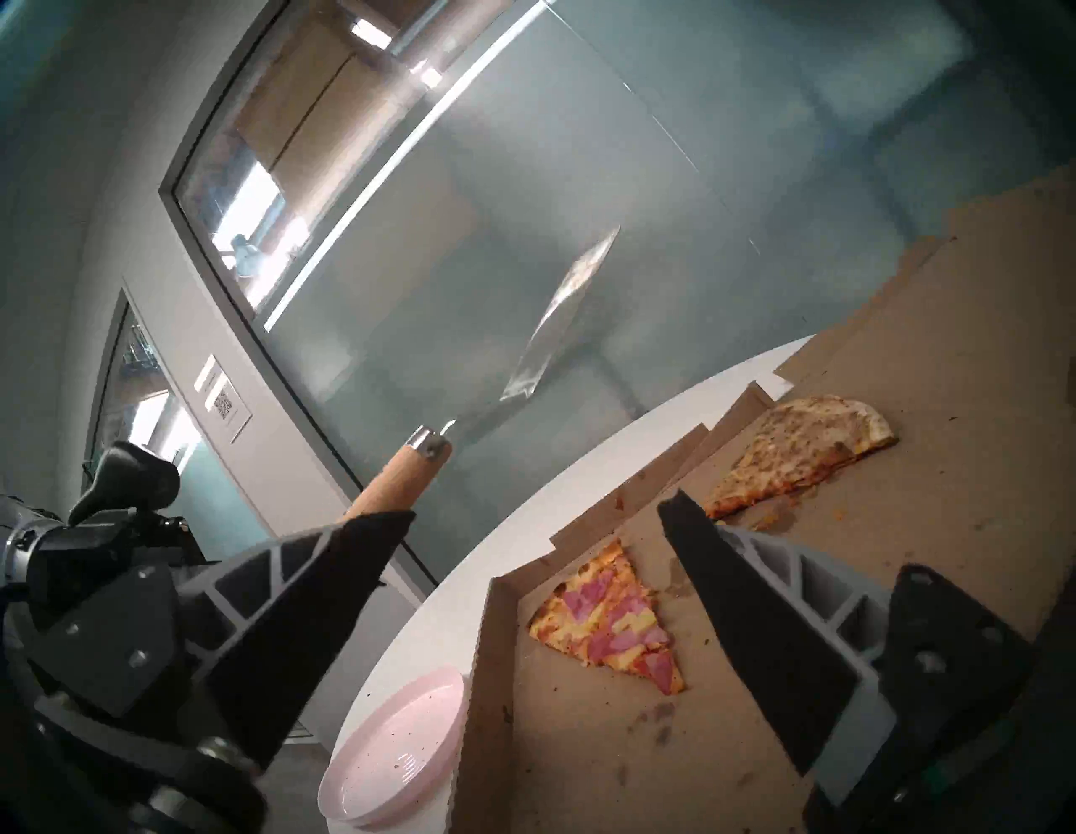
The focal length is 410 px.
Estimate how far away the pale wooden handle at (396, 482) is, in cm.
19.1
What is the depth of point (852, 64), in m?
0.66
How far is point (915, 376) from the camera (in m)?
0.32
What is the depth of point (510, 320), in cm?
108.1
